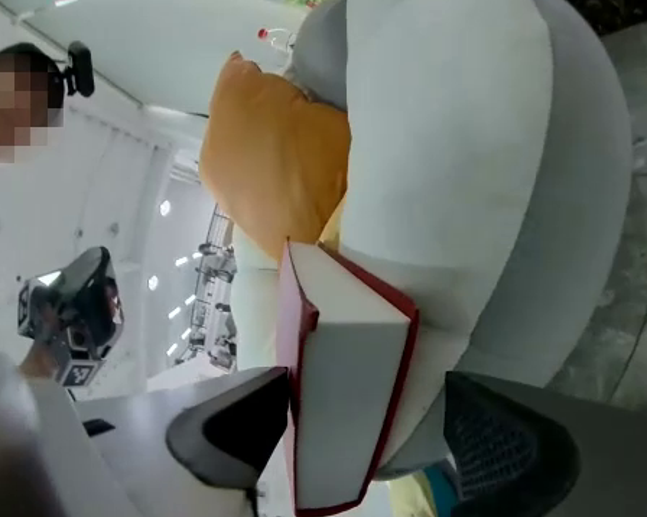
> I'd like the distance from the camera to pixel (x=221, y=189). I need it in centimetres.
About 55.1 centimetres from the camera.
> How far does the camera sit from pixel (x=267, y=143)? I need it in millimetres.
Around 404 millimetres.
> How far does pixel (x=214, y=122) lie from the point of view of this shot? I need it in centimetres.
About 48.0 centimetres from the camera.
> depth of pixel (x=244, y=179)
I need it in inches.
Roughly 18.8 inches.
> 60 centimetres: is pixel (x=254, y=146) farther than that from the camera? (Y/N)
N
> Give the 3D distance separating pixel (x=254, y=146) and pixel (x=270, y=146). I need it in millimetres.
About 44 millimetres apart.
